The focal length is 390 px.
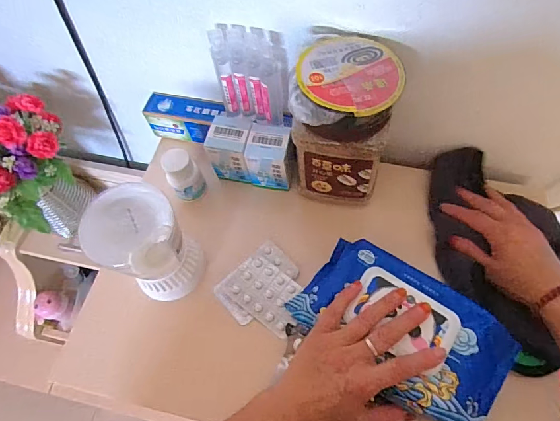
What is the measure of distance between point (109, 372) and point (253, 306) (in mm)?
164

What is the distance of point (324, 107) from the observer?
0.308 m

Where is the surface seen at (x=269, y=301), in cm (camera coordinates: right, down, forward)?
(-1.0, 9.6, 42.2)

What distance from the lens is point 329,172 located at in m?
0.403

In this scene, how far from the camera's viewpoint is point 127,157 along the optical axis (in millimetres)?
658

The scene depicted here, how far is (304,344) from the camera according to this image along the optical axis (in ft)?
1.213

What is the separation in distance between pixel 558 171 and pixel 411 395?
1.015 ft

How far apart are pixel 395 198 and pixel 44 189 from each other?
52.5cm

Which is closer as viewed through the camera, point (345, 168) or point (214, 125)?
point (345, 168)

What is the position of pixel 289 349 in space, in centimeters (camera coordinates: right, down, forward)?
(1.0, 13.8, 39.4)

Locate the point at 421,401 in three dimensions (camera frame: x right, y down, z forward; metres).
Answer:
(0.118, 0.158, 0.324)

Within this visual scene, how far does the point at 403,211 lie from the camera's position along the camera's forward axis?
18.41 inches

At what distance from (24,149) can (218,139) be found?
9.22 inches

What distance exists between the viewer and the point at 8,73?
20.44 inches

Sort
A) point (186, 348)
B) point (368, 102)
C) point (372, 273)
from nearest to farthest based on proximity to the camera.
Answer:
point (368, 102)
point (372, 273)
point (186, 348)

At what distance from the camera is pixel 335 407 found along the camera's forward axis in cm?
33.3

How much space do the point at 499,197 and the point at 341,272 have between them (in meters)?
0.204

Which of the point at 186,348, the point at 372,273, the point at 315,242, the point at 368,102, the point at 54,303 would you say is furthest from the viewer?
the point at 54,303

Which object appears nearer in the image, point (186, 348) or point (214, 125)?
point (214, 125)

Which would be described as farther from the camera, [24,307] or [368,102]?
[24,307]

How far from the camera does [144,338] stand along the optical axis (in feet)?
1.481

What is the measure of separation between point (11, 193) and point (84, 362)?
0.776ft

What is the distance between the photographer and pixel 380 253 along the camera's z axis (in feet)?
1.267
